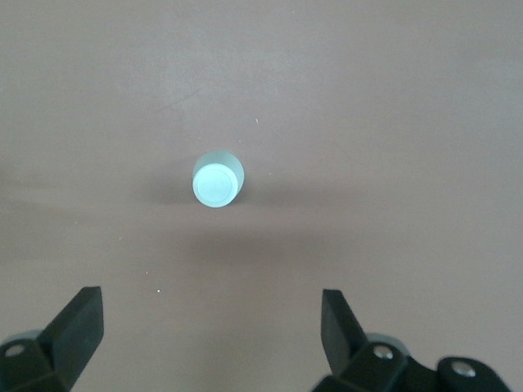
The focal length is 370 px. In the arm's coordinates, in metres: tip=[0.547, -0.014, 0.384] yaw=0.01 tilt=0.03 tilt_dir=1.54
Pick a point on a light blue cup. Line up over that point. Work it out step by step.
Light blue cup: pixel (217, 170)
Going straight down, the gripper lands at: (229, 190)
Error right in the picture ≈ -0.015 m
Error up in the picture ≈ 0.025 m
Picture right, in the arm's axes = (cos(yaw), sin(yaw)) = (cos(0.01), sin(0.01)) = (1.000, 0.010)
Picture up, in the arm's axes = (-sin(yaw), cos(yaw)) = (-0.010, 1.000)
Move = error right · picture right + error up · picture up = -0.015 · (1.000, 0.010) + 0.025 · (-0.010, 1.000) = (-0.015, 0.025) m
Goal = tip + move = (0.547, -0.014) + (-0.015, 0.025) = (0.532, 0.011) m
Length of the move = √((-0.015)² + 0.025²) = 0.029 m
Lined up already (within 0.02 m)? 0.029 ≥ 0.02, so no
